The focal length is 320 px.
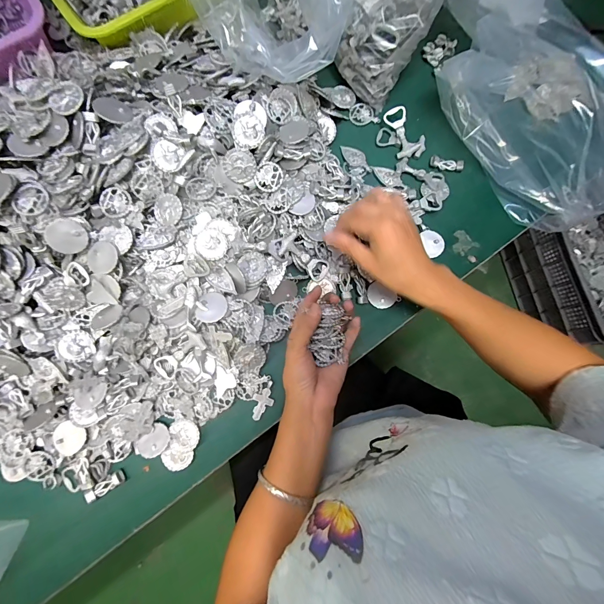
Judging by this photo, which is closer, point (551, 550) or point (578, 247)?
point (551, 550)

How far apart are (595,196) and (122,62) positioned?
0.61 m

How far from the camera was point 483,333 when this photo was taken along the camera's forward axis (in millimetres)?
337

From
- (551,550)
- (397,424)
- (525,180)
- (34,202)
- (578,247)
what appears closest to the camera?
(551,550)

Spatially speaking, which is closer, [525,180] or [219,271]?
[219,271]

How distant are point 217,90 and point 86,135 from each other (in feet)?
0.53

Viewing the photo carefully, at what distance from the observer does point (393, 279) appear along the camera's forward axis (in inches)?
12.59

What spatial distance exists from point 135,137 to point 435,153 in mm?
383

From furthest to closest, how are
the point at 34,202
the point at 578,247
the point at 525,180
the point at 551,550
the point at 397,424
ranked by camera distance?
the point at 578,247 → the point at 525,180 → the point at 34,202 → the point at 397,424 → the point at 551,550

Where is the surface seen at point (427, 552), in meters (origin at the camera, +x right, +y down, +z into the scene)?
(0.073, 0.147, 0.189)

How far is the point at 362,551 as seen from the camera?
19.7cm

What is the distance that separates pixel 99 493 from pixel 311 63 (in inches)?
21.40

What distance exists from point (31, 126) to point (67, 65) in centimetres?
15.9

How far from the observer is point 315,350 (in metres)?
0.35

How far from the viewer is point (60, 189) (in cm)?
34.3

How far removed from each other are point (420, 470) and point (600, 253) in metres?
1.25

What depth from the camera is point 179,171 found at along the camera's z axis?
0.37m

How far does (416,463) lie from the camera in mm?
232

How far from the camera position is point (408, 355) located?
1.09m

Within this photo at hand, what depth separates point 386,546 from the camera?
0.646 ft

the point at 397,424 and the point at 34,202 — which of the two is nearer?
the point at 397,424

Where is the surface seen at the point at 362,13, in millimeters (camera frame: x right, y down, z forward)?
(76, -360, 403)

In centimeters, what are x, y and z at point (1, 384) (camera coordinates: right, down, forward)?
(-35.0, 9.6, 37.6)
